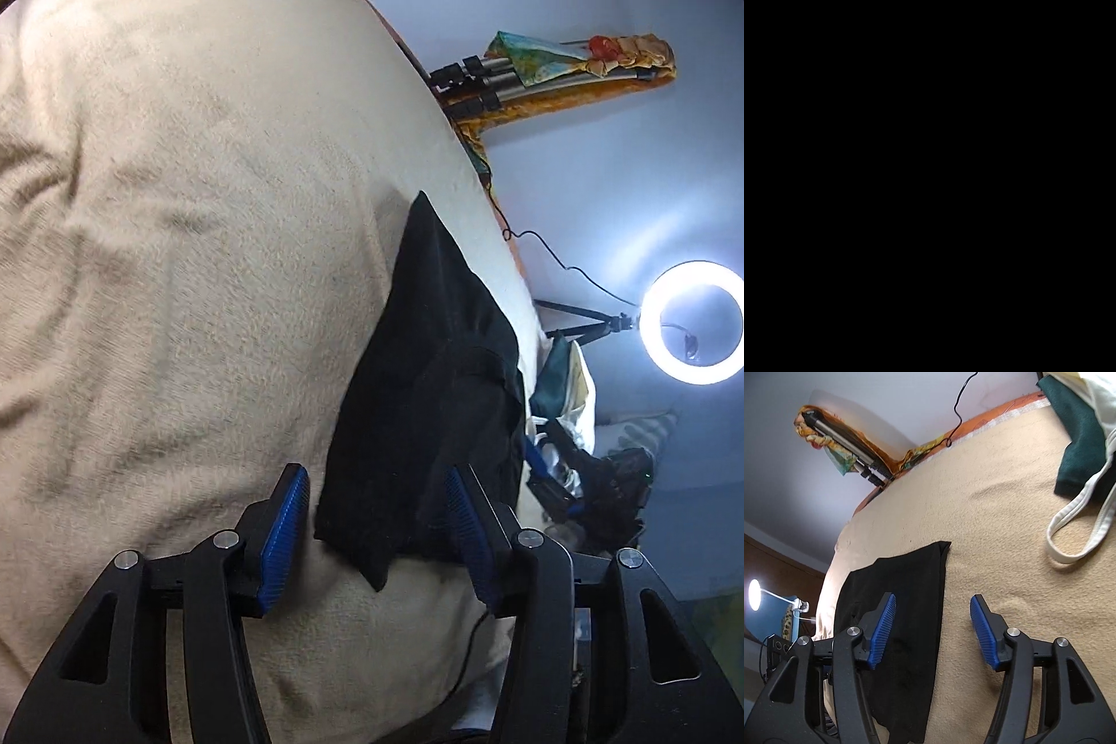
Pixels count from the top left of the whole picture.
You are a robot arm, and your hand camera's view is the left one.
Say the depth of the black garment near (430, 389). Reply in plain English.
Close to 174 millimetres.
From where this photo was taken, how far away is the surface at (497, 226)? Reply in plain English.
The surface at (497, 226) sits about 413 millimetres away.
Could you work out the distance between the surface at (402, 302) and the black garment near (430, 389)? Reply in plain English.
Straight line: 45 millimetres.
Quick one: the surface at (307, 225) nearer the lens than the beige blanket near (155, 285)?
no
